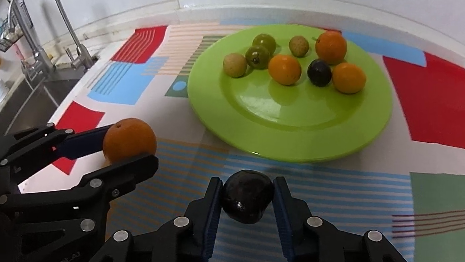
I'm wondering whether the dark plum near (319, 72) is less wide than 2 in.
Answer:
yes
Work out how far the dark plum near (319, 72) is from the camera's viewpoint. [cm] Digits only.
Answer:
19.5
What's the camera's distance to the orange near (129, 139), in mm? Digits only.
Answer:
113
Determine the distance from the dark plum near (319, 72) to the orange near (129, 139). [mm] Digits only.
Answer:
180
